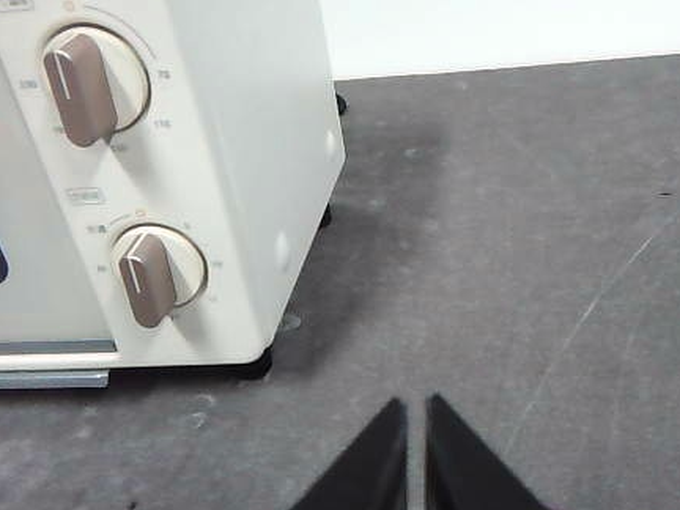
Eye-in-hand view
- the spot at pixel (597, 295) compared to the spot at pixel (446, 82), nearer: spot at pixel (597, 295)
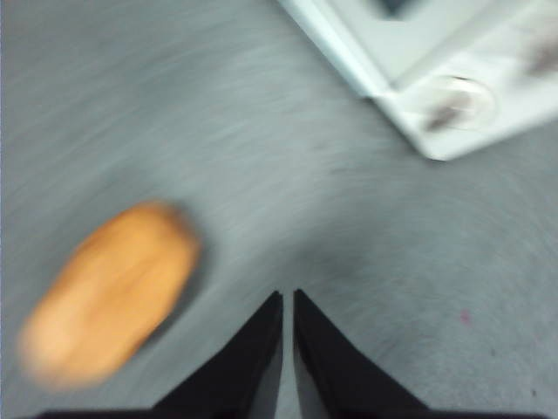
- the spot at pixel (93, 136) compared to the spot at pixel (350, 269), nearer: spot at pixel (93, 136)
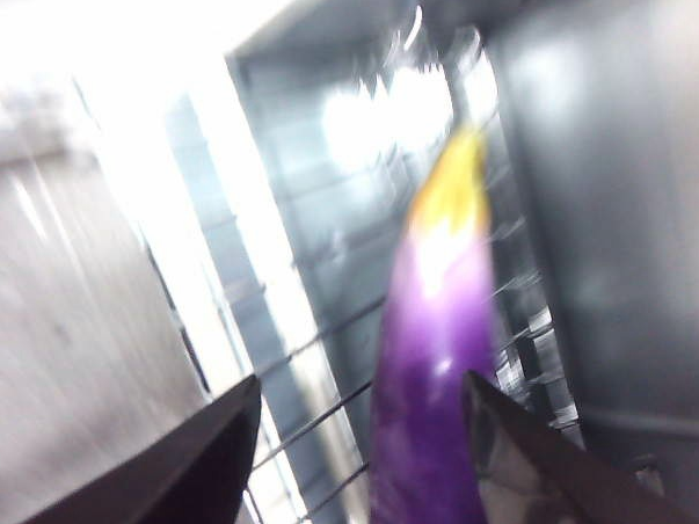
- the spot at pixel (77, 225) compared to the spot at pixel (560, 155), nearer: spot at pixel (77, 225)
